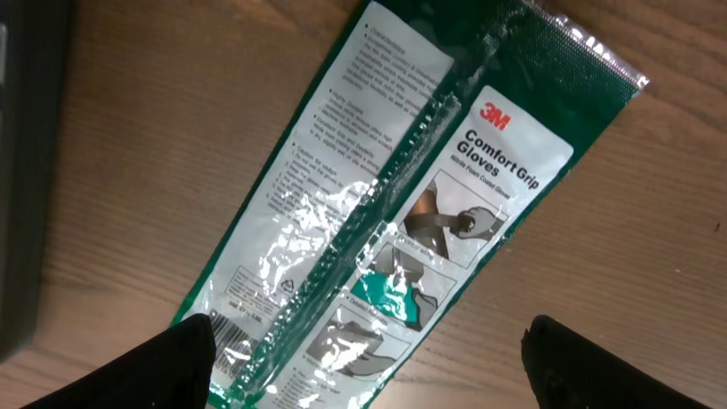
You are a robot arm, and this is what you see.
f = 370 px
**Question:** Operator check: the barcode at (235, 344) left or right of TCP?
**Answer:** Left.

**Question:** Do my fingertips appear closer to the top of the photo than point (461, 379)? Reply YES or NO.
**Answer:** YES.

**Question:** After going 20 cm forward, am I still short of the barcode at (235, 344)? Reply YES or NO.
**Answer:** NO.

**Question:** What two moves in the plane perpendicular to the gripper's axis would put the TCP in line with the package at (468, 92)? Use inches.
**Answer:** 2.0 in right, 1.7 in up.

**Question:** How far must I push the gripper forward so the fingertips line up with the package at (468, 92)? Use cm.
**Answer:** 11.4 cm.

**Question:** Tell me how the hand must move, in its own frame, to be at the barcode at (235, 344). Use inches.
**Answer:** 3.1 in left, 4.0 in down, 3.6 in forward.

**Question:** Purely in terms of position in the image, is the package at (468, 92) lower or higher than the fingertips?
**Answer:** Higher.

